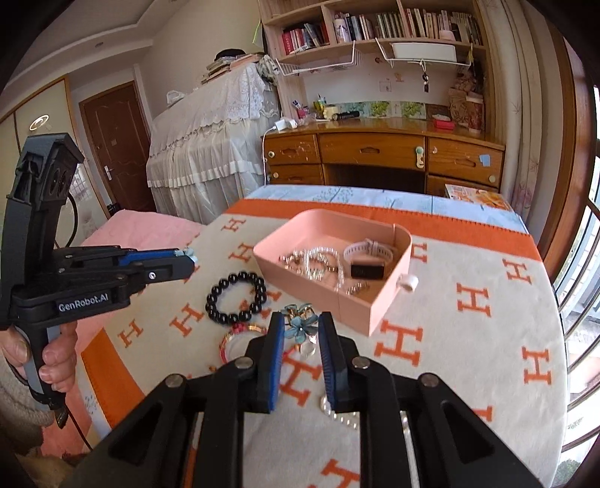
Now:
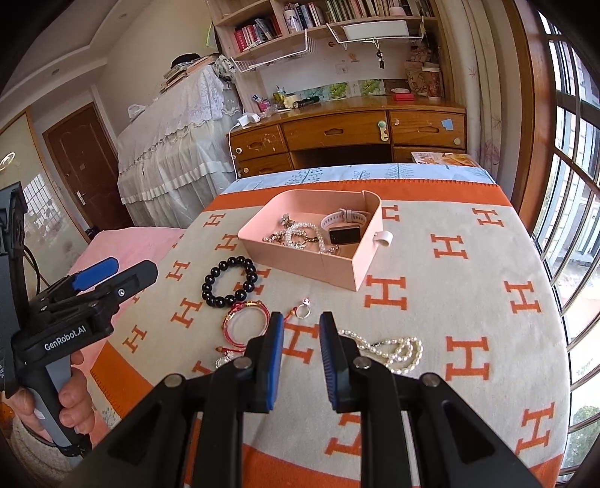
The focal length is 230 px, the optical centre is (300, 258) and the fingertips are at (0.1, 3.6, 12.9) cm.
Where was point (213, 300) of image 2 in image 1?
[216, 315]
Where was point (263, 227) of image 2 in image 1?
[282, 245]
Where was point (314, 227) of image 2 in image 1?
[335, 254]
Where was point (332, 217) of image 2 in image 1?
[357, 248]
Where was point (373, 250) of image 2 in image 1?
[394, 293]
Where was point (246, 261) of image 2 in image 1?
[257, 279]
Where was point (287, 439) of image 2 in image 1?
[264, 476]
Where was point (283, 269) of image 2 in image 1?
[295, 296]
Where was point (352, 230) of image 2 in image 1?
[376, 268]
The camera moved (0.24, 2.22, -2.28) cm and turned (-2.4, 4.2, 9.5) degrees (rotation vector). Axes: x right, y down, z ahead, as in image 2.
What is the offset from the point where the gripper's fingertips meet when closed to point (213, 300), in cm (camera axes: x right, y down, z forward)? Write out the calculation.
Match in image 1: (216, 315)
Lens distortion: too large to triangulate
Depth by eye: about 28.5 cm
Right of the camera: about -11.5 cm
Down from the camera: about 5.6 cm
Offset = (right, down, depth) - fingertips = (-11.5, 5.6, 28.5) - (0.1, 3.6, 12.9) = (-11.6, 2.0, 15.6) cm
If I closed now, would that point be between the fingertips? no
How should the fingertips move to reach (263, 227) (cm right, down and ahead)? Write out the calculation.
Match in image 1: (282, 245)
Lens distortion: small
With the camera's turn undone = (282, 245) rotated by (2.4, -4.2, -9.5) degrees = (262, 240)
Disparity in y = 240 - 227 = 13 px
Pixels from centre = 240 - 258 = -18 px
Depth = (focal length * move down - pixels from centre * move ahead) / disparity = (230 * 2.22 - (-18) * (-2.28)) / 13 = (510.6 - 41.04) / 13 = 469.56 / 13 = 36.1 cm
Right of the camera: about -6.0 cm
Down from the camera: about -5.0 cm
Offset = (right, down, depth) - fingertips = (-6.0, -5.0, 36.1) - (0.1, 3.6, 12.9) = (-6.1, -8.6, 23.2) cm
If I closed now, would that point be between the fingertips? no
